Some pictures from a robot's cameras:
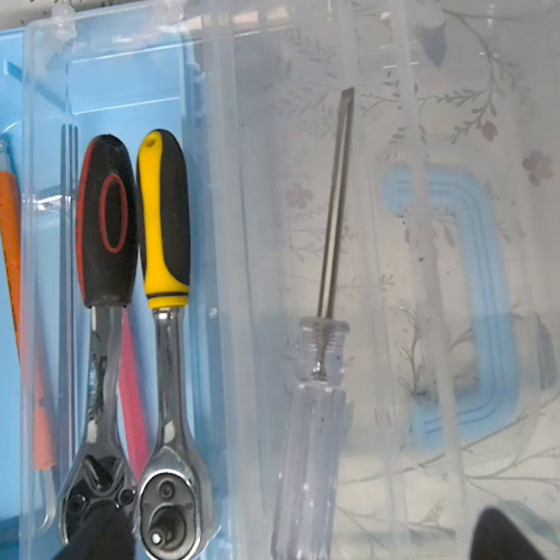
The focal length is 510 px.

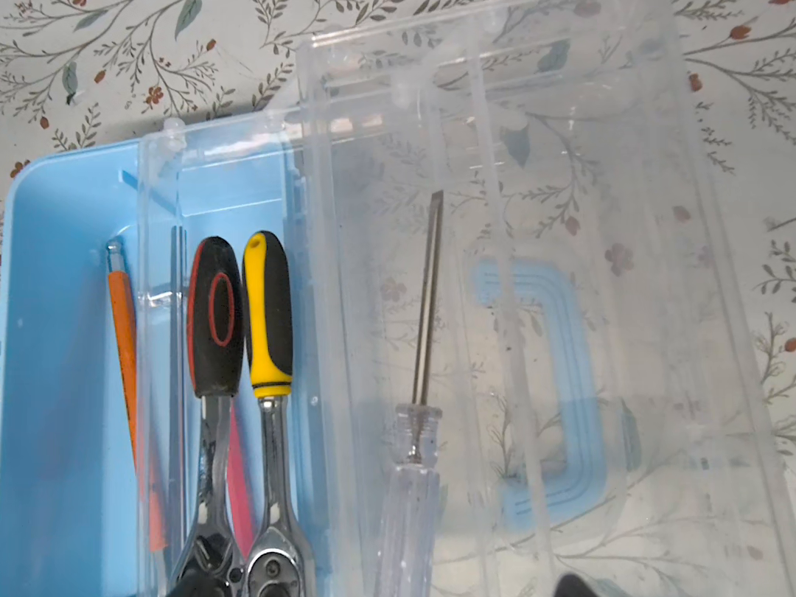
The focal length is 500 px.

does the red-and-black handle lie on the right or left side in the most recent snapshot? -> left
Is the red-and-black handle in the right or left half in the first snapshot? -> left
